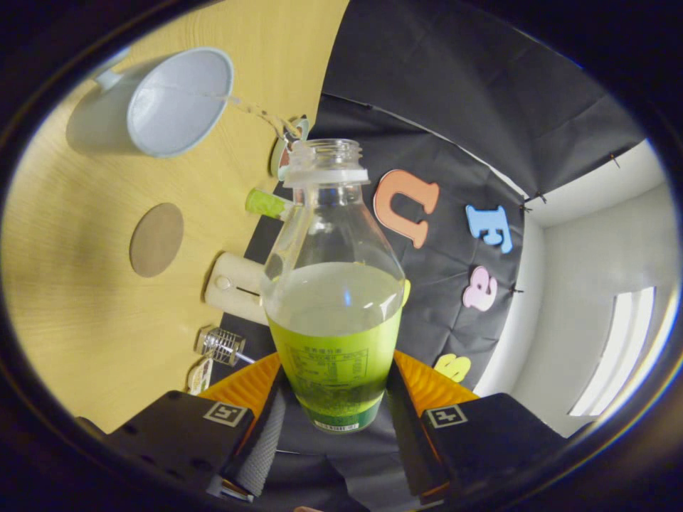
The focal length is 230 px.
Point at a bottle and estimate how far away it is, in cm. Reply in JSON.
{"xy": [334, 278], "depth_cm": 8.2}
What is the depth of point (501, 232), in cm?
103.4
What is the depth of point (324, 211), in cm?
8.7
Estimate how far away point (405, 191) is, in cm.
85.3
